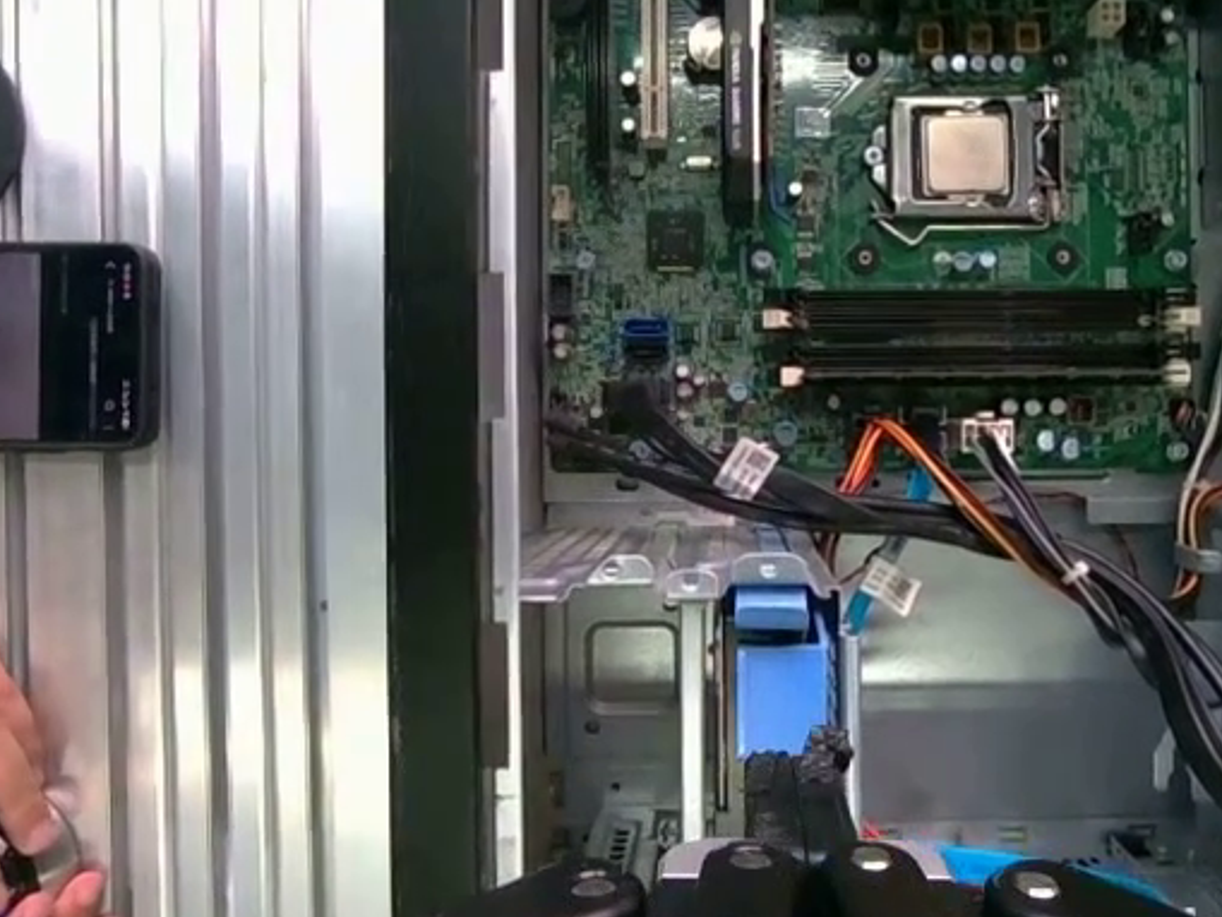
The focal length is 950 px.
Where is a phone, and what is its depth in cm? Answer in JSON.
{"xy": [63, 342], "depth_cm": 35.9}
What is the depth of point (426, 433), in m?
0.20
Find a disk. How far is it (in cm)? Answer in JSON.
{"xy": [771, 615], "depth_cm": 21.2}
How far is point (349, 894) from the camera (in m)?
0.38
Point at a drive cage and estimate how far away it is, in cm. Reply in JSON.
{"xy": [618, 673], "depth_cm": 37.1}
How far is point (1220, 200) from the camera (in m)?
0.35
